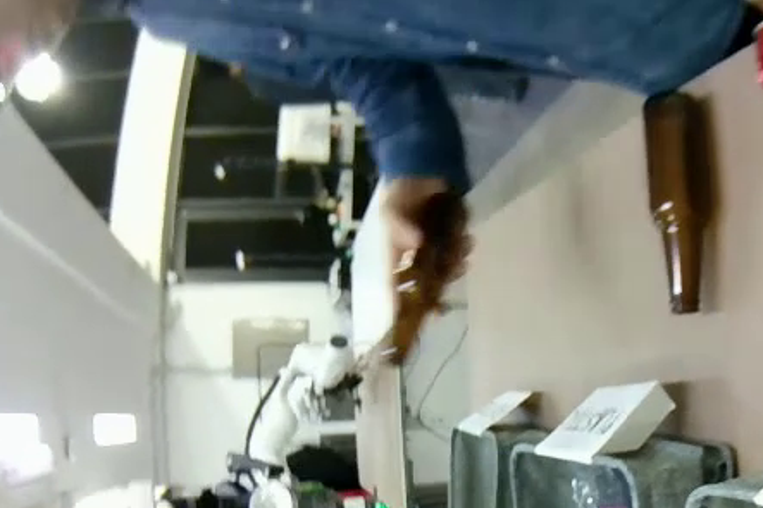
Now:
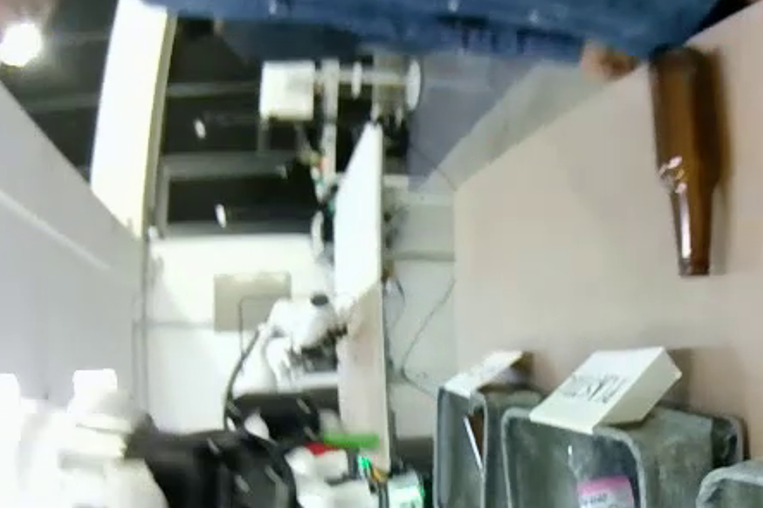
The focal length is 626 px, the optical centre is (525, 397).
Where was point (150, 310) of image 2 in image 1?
[169, 356]
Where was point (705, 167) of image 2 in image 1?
[695, 209]
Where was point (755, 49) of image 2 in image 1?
[740, 93]
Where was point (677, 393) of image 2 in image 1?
[672, 425]
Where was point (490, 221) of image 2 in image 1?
[499, 266]
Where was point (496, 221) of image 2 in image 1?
[506, 266]
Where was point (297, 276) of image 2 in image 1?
[314, 323]
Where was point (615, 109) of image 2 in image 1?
[615, 155]
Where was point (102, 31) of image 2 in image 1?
[122, 70]
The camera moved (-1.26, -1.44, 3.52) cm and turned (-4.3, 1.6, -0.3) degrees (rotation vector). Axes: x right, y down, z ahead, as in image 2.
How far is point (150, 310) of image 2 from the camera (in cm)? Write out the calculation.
Match in image 1: (169, 356)
Lens distortion: too large to triangulate
Depth by eye: about 504.7 cm
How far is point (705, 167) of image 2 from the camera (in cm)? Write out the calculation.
Match in image 1: (695, 209)
Lens distortion: too large to triangulate
Depth by eye: about 46.5 cm
